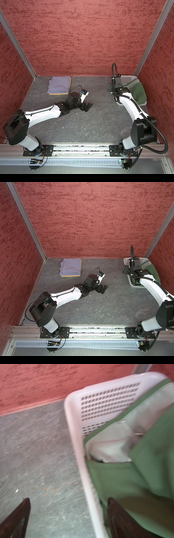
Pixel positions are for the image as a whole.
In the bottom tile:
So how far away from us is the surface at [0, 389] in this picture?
27.4 cm
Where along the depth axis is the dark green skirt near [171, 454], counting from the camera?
23.9 cm
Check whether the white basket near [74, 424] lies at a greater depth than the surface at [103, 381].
no
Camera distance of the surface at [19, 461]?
28.6 cm
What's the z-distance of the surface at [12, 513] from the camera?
6.4 cm
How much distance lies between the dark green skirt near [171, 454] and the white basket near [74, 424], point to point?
20.8 cm
